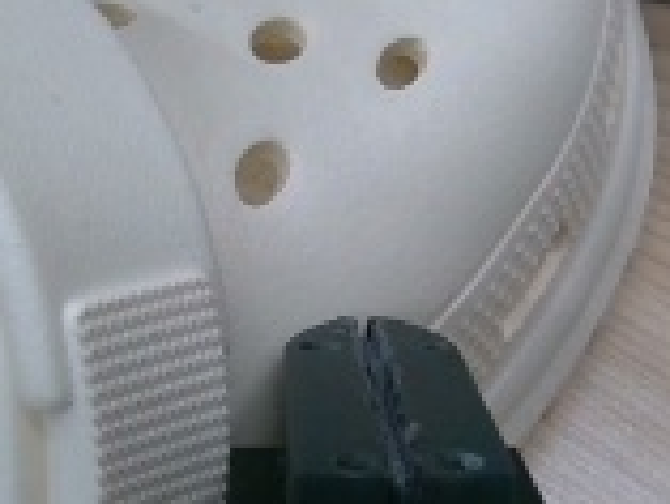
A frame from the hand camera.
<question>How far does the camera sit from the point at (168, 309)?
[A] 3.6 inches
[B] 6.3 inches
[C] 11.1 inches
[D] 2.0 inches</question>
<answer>A</answer>
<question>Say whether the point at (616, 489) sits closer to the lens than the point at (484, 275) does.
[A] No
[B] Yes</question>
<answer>A</answer>
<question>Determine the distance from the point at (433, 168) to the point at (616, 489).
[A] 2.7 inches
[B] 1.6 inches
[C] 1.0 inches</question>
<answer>A</answer>
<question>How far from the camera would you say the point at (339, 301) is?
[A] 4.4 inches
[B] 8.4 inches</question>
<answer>A</answer>
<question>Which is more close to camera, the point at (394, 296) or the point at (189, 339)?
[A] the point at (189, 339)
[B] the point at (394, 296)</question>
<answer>A</answer>
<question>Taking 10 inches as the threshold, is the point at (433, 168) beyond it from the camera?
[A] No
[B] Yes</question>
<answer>A</answer>
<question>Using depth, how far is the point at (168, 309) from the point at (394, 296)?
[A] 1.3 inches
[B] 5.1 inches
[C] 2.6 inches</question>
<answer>A</answer>
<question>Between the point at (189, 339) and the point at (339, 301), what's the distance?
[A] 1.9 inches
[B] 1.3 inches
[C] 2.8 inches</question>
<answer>B</answer>
